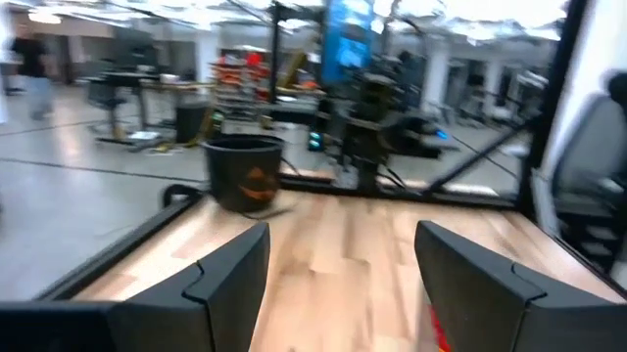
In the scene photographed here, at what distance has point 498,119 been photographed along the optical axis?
4.707 m

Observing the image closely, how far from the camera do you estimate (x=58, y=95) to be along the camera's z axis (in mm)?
4742

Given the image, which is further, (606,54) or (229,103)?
(229,103)

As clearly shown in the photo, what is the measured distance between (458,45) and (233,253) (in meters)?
5.105

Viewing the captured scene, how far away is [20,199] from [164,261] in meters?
2.923

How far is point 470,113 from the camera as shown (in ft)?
15.417

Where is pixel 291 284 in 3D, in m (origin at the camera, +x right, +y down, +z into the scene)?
(-0.034, 0.145, 0.437)

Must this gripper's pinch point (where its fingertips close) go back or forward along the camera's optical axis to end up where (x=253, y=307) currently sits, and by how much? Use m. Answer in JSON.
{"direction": "back", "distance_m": 0.022}

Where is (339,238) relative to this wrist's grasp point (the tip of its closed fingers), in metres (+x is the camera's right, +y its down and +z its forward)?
(0.031, 0.087, 0.457)

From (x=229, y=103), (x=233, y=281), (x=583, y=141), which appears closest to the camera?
(x=233, y=281)

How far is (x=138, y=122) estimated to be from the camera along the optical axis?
443.0 centimetres

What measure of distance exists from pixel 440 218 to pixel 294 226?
12.25 inches

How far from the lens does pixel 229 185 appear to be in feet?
2.000

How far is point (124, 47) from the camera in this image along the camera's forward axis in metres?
3.814

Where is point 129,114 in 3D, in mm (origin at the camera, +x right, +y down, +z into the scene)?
(-2651, -909, 4478)

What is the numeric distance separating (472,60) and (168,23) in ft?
14.425

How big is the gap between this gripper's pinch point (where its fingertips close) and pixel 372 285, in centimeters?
36.7

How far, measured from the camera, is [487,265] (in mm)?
71

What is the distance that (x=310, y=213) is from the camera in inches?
25.92

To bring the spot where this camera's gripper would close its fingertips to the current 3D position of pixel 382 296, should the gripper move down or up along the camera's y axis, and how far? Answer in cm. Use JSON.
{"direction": "down", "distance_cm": 13.8}

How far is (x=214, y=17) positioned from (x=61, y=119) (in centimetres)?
271.7

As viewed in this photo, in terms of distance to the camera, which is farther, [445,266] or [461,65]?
[461,65]

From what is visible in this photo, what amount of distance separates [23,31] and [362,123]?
6.039 m

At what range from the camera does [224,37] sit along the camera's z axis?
4.785 metres

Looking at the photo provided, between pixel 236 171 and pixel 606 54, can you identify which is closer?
pixel 236 171

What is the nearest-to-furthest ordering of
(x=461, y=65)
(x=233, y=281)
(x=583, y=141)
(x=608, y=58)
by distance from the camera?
(x=233, y=281) → (x=583, y=141) → (x=608, y=58) → (x=461, y=65)

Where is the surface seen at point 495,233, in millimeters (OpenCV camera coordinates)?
(352, 107, 620)
